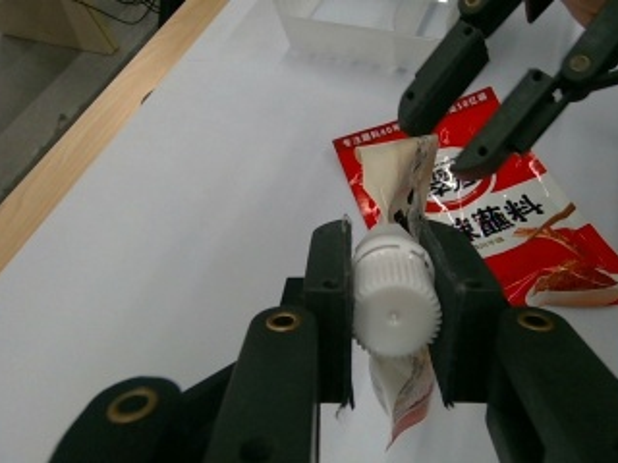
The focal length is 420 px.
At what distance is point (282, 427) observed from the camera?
0.052 metres

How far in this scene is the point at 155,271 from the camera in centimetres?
36.1

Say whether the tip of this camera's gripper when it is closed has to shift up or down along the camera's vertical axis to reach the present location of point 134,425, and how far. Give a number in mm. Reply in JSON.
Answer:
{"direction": "down", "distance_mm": 18}

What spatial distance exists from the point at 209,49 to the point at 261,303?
1.094ft

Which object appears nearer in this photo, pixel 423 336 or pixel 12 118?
pixel 423 336

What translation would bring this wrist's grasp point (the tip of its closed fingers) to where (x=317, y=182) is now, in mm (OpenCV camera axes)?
(-10, -51, 263)

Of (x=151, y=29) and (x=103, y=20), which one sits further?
(x=151, y=29)

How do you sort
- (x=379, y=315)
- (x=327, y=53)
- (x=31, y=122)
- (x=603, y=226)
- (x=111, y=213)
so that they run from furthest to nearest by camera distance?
(x=31, y=122), (x=327, y=53), (x=111, y=213), (x=603, y=226), (x=379, y=315)

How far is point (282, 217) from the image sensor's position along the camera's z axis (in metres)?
0.364

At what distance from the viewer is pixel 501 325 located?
2.69 inches

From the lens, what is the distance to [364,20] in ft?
1.580

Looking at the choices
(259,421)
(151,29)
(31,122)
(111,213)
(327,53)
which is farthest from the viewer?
(151,29)

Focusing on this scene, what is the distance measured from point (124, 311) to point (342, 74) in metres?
0.309

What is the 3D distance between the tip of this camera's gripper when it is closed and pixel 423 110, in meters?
0.065

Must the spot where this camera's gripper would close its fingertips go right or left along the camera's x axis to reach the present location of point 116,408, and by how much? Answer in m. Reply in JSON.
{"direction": "left", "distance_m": 0.045}

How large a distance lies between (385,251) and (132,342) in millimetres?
294

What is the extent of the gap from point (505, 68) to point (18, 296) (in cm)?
49.3

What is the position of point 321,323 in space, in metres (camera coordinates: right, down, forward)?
(0.002, 0.017, 0.079)

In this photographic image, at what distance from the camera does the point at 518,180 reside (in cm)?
33.5

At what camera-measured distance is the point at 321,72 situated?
1.472 feet

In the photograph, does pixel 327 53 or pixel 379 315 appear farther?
pixel 327 53

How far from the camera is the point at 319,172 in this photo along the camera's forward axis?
38.1 cm

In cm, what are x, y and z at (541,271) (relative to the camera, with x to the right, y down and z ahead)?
(15.7, 2.7, 27.0)

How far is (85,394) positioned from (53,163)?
0.278 metres

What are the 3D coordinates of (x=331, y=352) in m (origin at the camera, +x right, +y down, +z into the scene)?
(0.004, 0.023, 0.079)

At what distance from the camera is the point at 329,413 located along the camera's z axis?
27.8 cm

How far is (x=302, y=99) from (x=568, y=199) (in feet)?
0.875
